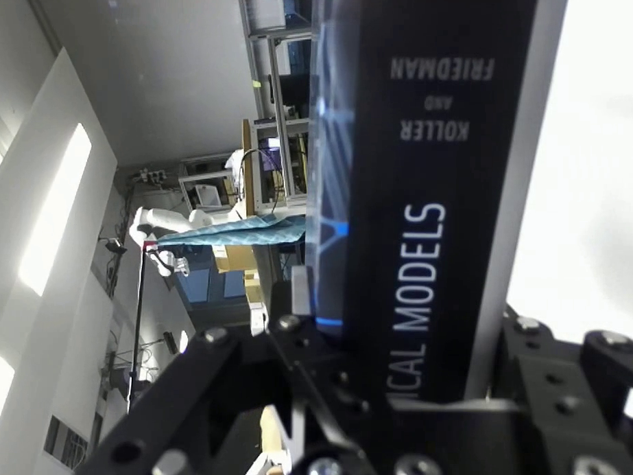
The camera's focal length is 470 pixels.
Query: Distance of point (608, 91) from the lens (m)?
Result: Approximately 0.22 metres
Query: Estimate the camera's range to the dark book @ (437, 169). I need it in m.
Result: Approximately 0.10 metres
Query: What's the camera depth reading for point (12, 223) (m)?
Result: Approximately 2.57 metres
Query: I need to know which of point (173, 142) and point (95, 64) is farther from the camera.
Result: Point (173, 142)
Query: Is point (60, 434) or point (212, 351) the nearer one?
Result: Point (212, 351)
